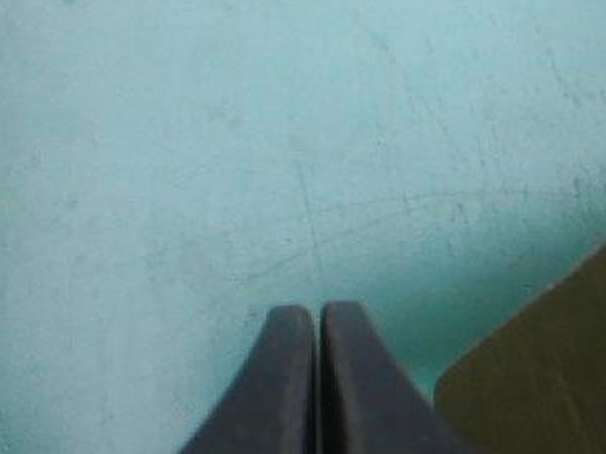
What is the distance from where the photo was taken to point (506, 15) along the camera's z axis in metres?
0.414

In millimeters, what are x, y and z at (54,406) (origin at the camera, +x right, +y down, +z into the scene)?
(-83, 59, 284)

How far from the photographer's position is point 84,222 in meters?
0.303

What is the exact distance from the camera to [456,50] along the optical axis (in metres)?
0.395

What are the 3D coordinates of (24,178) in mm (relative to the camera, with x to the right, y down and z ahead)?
(-100, -18, 298)

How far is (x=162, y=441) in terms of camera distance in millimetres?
295

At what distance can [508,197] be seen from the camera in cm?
38.4

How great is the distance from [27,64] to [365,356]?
25.0 cm

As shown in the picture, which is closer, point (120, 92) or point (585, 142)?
point (120, 92)

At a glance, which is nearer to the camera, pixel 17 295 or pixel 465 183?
pixel 17 295

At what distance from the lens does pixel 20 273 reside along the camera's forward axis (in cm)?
29.0

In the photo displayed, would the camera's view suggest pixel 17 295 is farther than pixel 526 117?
No

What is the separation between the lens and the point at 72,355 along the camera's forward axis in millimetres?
290

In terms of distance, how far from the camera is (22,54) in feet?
1.015

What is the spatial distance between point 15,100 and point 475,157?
0.203 meters

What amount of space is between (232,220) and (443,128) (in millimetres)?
116

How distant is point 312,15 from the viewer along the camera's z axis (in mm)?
367

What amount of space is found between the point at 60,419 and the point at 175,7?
0.168 metres

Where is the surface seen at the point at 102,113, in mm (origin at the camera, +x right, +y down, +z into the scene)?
(-77, -44, 316)

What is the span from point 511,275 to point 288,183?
11.2 centimetres

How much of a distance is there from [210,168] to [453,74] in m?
0.136
